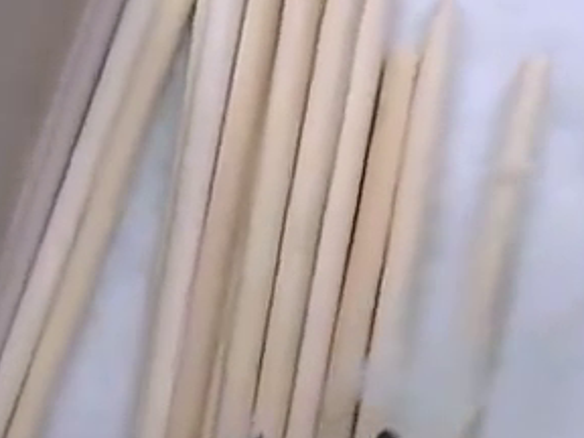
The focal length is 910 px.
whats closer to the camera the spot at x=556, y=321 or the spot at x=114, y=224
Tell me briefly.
The spot at x=556, y=321.
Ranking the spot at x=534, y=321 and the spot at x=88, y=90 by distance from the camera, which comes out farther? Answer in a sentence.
The spot at x=88, y=90 is farther.
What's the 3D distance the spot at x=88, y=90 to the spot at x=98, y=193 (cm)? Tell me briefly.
Around 1.9 cm.
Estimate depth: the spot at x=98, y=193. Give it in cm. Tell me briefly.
Maybe 17.2 cm.
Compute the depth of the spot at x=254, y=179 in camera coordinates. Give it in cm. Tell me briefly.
Depth: 16.6 cm.
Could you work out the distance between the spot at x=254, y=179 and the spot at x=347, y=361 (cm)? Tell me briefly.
3.7 cm or so.
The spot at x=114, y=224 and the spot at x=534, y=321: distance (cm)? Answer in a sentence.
My estimate is 7.8 cm.
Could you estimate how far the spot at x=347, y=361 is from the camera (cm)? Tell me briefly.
Roughly 15.8 cm.
